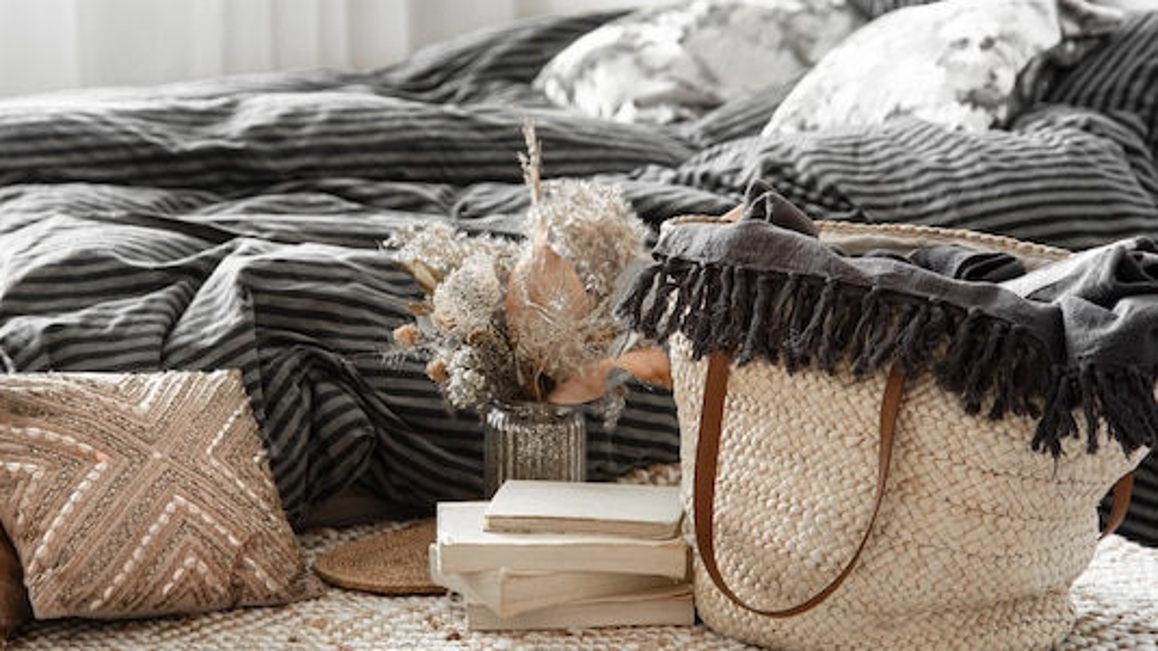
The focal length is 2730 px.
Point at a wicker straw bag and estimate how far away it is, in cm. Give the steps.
Position in the image: (882, 505)
Opposite edges: (682, 440), (1081, 569)
Apparent size = sqrt((1081 - 682)^2 + (569 - 440)^2) = 419 px
True size ≈ 39.9 cm
Distance from the camera = focal length * true size / apparent size = 2730 * 39.9 / 419 = 260.0 cm
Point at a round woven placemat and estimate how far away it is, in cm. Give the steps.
Position in the image: (384, 563)
Opposite edges: (317, 569), (427, 556)
Apparent size = sqrt((427 - 317)^2 + (569 - 556)^2) = 111 px
True size ≈ 12.0 cm
Distance from the camera = focal length * true size / apparent size = 2730 * 12.0 / 111 = 295.1 cm
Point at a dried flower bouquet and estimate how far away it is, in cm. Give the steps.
Position in the image: (524, 297)
Opposite edges: (431, 377), (628, 206)
Apparent size = sqrt((628 - 431)^2 + (377 - 206)^2) = 261 px
True size ≈ 27.6 cm
Distance from the camera = focal length * true size / apparent size = 2730 * 27.6 / 261 = 288.7 cm
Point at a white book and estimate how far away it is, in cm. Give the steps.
Position in the image: (548, 548)
Opposite edges: (438, 537), (687, 561)
Apparent size = sqrt((687 - 438)^2 + (561 - 537)^2) = 250 px
True size ≈ 24.9 cm
Distance from the camera = focal length * true size / apparent size = 2730 * 24.9 / 250 = 271.9 cm
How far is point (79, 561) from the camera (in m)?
2.73
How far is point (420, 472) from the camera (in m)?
3.09
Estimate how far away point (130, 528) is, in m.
2.76
